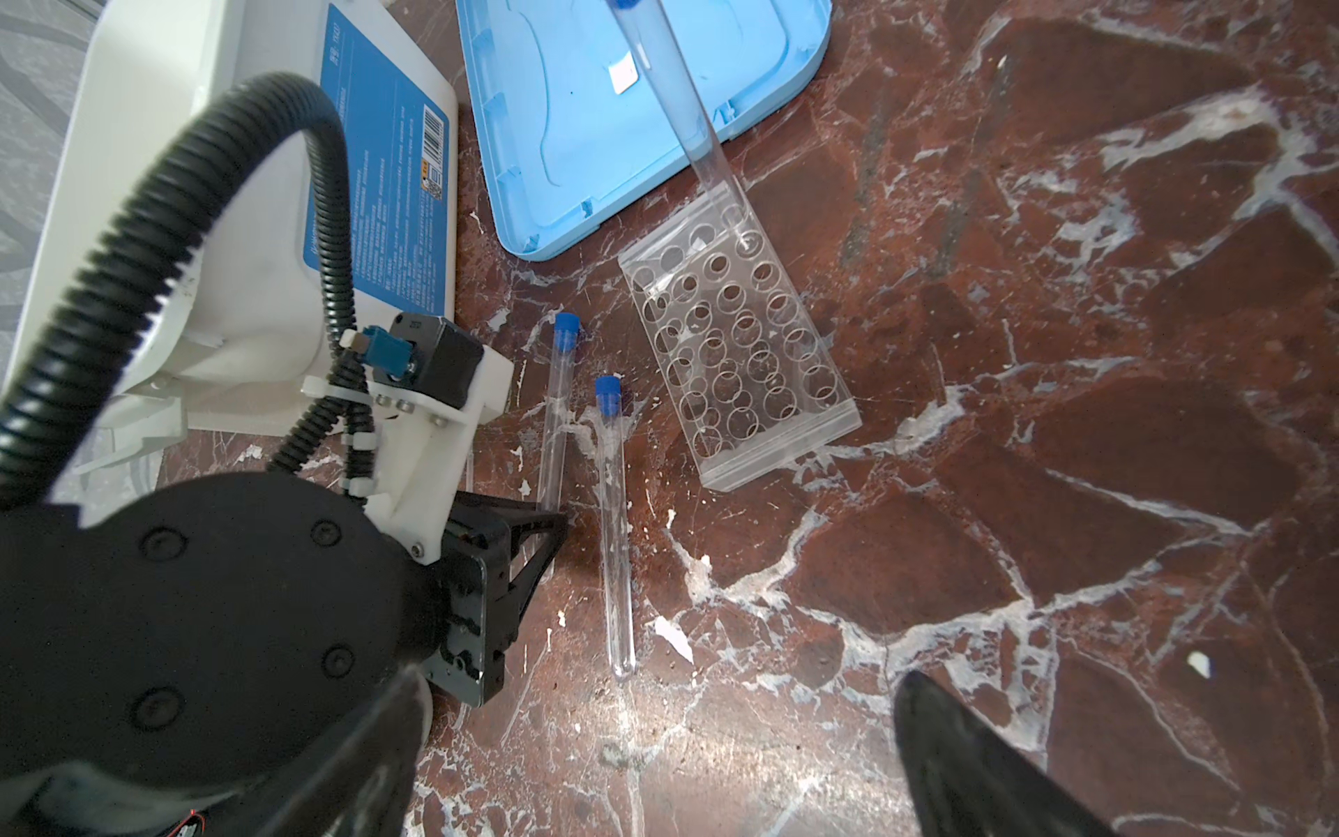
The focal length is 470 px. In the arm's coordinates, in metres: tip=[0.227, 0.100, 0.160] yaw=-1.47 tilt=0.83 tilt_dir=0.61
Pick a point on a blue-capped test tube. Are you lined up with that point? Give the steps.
Blue-capped test tube: pixel (616, 565)
Where the gripper would land if it went straight down: (797, 601)
Error right in the picture ~ -0.102 m
Error up in the picture ~ 0.013 m
Picture right, in the arm's axes = (cos(yaw), sin(yaw)) = (cos(-1.47), sin(-1.47)) = (0.101, -0.995)
Picture up, in the arm's axes = (-sin(yaw), cos(yaw)) = (0.995, 0.101)
Move = error right * picture right + error up * picture up = -0.102 * (0.101, -0.995) + 0.013 * (0.995, 0.101) = (0.003, 0.103) m
Goal = tip + move = (0.227, 0.100) + (0.003, 0.103) = (0.230, 0.203) m
Distance to move = sqrt(0.003**2 + 0.103**2) = 0.103 m
Lined up (within 0.02 m)? 0.103 >= 0.02, so no
